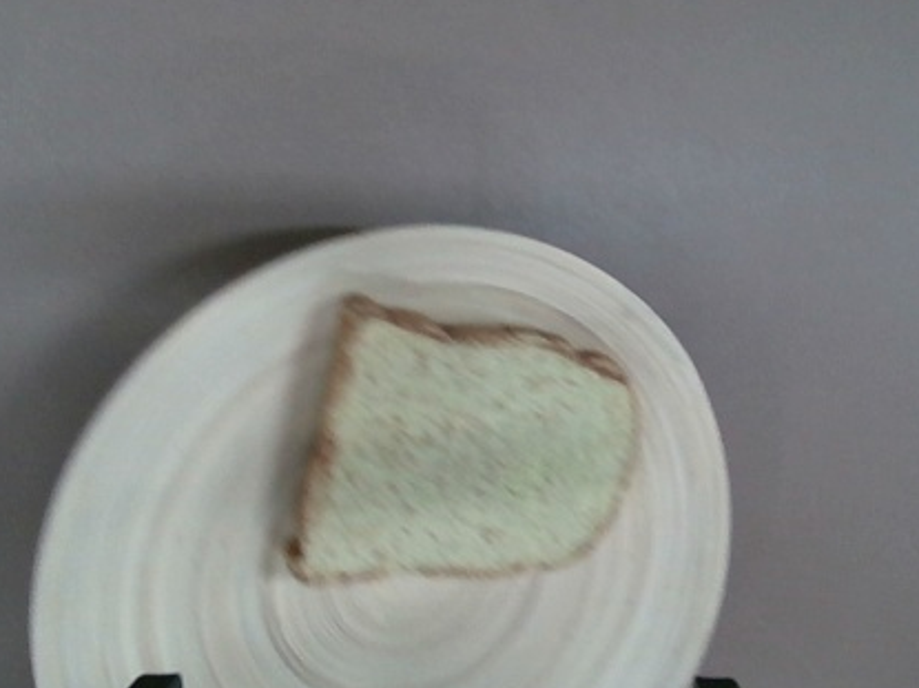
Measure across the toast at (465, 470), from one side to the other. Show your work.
Real size ≈ 10.9 cm
Edges: (446, 573), (494, 325)
Size in pixels = √((494 - 446)² + (573 - 325)²) = 253 px
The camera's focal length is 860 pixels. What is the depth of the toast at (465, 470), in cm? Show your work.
Depth = focal length · real size / size in pixels = 860 · 10.9 / 253 = 37.1 cm
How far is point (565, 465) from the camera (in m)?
0.38
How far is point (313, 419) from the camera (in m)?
0.34
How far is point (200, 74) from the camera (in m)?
0.31
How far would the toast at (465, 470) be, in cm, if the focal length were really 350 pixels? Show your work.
Depth = focal length · real size / size in pixels = 350 · 10.9 / 253 = 15.1 cm
